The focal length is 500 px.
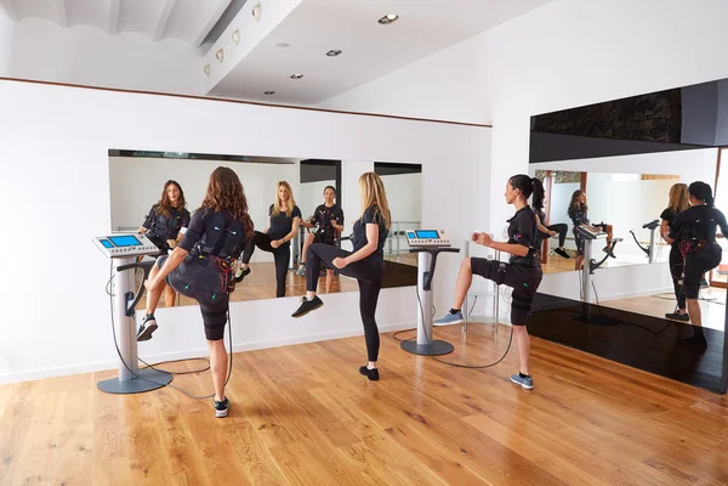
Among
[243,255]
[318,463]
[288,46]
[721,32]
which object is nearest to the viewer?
[318,463]

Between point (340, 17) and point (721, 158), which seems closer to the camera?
point (721, 158)

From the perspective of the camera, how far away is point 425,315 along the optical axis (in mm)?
4406

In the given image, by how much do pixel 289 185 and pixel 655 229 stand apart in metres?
3.01

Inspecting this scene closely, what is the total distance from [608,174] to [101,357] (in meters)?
4.37

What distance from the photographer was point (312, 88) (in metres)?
7.76

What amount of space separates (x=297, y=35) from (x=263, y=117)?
5.19ft

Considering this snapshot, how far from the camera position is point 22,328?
11.8ft

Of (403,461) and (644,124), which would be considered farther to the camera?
(644,124)

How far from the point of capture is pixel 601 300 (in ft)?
14.3

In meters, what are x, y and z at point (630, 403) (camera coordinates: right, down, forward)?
(1.76, 1.06, 3.30)

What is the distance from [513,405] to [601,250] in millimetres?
1797

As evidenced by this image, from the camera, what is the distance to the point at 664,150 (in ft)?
12.3

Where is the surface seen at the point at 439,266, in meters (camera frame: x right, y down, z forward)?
(0.81, 0.25, 5.33)

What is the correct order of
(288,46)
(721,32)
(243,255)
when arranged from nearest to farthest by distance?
(721,32) < (243,255) < (288,46)

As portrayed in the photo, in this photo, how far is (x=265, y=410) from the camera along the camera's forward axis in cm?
315

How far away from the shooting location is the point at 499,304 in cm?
547

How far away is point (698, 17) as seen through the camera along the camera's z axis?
3.56 m

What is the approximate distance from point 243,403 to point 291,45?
411cm

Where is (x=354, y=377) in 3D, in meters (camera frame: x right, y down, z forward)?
(-0.07, 1.01, 3.75)

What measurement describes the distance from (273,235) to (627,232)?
2991mm

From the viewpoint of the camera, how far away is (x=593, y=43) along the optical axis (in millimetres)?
4305

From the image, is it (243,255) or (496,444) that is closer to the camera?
(496,444)
